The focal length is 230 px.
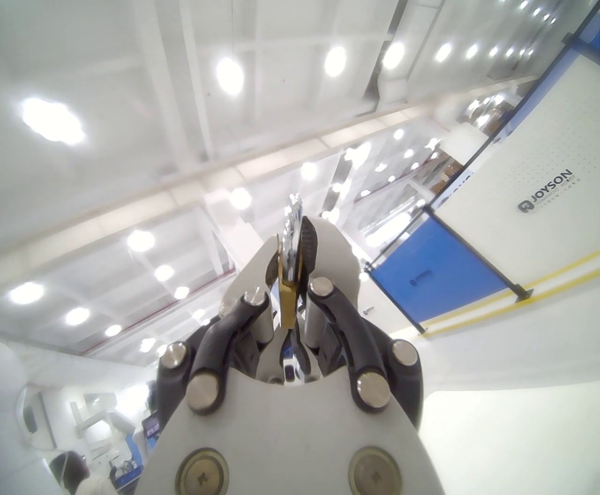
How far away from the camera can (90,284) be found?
10.989 feet

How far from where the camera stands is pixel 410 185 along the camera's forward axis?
6.474m

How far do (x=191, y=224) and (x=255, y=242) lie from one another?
1.433m

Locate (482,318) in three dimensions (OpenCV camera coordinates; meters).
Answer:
(1.889, 0.792, 2.129)

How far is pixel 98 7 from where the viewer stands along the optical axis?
1.594 meters

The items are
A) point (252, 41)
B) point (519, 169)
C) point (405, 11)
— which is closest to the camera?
point (519, 169)

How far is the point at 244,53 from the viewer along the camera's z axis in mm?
2530

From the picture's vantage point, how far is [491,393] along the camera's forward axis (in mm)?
418

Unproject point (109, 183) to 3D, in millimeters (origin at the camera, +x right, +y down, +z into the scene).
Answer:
(-2212, -670, 2655)

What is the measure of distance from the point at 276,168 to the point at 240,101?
96.9 cm

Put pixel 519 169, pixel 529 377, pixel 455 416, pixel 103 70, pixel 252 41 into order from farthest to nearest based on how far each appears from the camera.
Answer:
pixel 252 41, pixel 103 70, pixel 519 169, pixel 529 377, pixel 455 416

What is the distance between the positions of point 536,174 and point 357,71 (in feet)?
10.443

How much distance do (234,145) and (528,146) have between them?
3186 mm

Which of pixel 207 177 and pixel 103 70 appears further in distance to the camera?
pixel 207 177

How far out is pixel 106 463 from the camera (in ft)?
10.810

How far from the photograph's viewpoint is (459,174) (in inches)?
74.73

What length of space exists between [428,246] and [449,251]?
0.230 m

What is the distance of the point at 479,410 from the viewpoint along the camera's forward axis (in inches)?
15.88

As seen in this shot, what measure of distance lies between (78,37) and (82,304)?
3.711 m

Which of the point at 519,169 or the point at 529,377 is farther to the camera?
the point at 519,169

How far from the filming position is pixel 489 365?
152.7 cm

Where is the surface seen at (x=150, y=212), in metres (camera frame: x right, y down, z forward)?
(-1.635, -0.306, 2.557)

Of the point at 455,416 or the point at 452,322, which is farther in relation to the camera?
the point at 452,322
